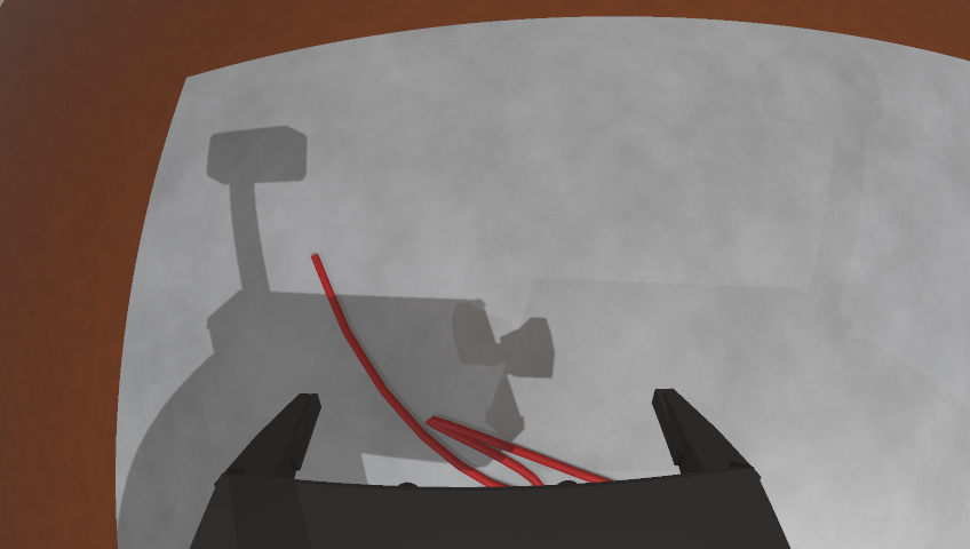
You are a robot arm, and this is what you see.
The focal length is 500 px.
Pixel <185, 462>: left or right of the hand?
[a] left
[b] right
[a]
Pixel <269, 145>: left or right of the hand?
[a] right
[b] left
[b]
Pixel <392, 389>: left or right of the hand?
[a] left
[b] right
[a]
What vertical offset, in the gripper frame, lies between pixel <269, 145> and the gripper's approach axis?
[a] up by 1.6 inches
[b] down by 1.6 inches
[a]
